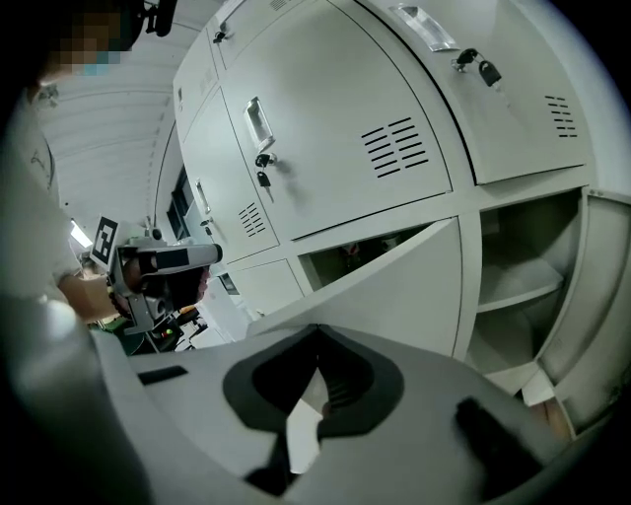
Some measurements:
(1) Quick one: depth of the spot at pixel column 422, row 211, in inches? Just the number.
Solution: 6.4
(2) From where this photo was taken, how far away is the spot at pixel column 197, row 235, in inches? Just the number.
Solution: 83.5
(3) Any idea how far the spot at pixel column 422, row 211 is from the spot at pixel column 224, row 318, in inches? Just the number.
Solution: 64.8
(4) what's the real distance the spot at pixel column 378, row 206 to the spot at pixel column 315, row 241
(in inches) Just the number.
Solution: 4.5
